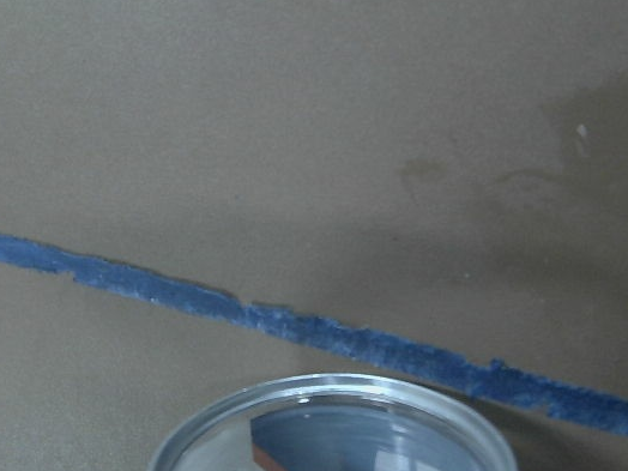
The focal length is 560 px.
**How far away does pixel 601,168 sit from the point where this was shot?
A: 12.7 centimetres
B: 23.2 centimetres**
A

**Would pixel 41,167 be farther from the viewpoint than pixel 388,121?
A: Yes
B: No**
A

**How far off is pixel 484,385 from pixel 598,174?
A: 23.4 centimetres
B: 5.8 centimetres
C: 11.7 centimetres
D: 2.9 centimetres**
B

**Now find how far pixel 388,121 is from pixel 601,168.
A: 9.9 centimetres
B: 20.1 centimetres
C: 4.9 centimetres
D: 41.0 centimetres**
C

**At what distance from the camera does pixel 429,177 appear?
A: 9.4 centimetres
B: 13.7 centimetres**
B

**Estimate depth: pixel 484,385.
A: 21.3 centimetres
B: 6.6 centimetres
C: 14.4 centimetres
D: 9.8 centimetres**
C

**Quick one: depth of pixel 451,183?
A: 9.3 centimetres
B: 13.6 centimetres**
B

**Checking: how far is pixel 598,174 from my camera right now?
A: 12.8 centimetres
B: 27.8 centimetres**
A

